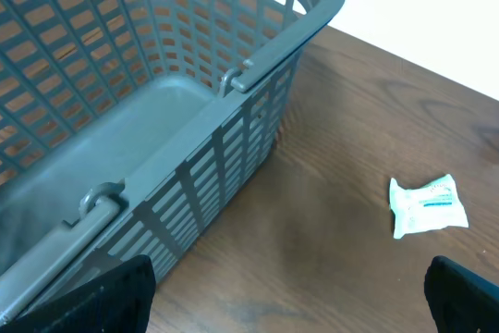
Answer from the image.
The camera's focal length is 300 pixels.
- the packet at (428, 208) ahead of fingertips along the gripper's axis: 0.29 m.
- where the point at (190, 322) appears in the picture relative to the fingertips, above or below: Below.
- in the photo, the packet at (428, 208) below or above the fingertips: Above.
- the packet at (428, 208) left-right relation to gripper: Right.
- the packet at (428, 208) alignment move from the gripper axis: Right 0.20 m and down 0.17 m.
